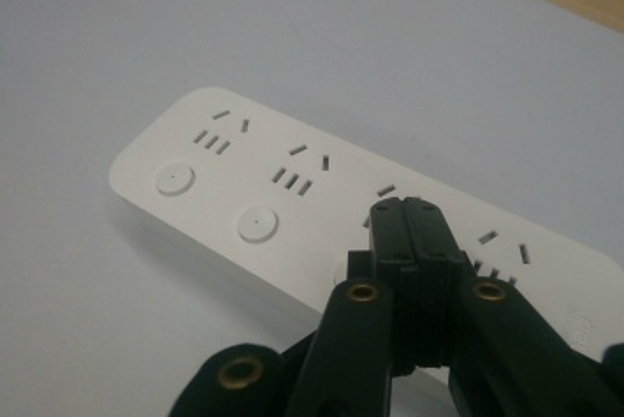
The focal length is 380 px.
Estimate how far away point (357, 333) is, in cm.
6.1
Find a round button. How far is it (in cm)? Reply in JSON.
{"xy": [257, 220], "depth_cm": 14.2}
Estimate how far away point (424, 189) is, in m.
0.150
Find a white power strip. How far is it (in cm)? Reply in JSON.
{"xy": [246, 182], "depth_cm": 15.2}
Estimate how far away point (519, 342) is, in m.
0.058
